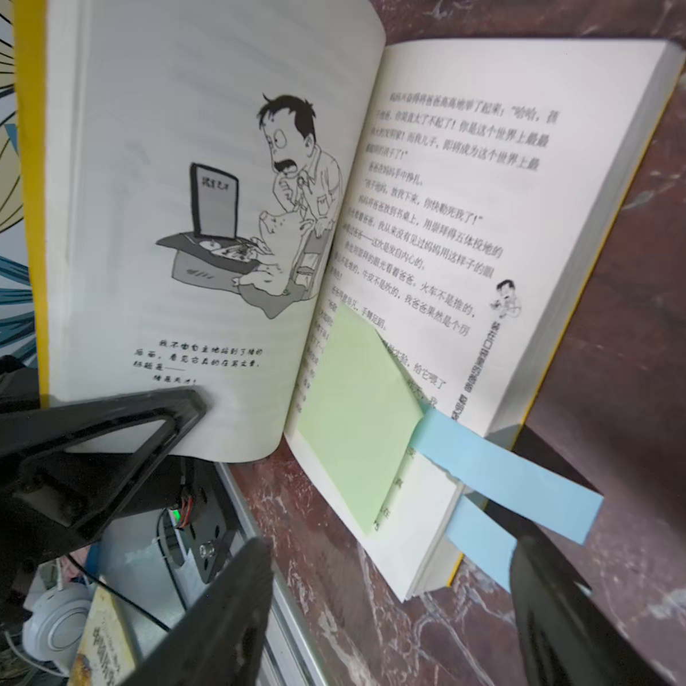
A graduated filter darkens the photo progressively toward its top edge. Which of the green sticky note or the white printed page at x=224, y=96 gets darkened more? the white printed page
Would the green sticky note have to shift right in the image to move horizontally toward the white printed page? no
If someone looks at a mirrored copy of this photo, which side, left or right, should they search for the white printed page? right
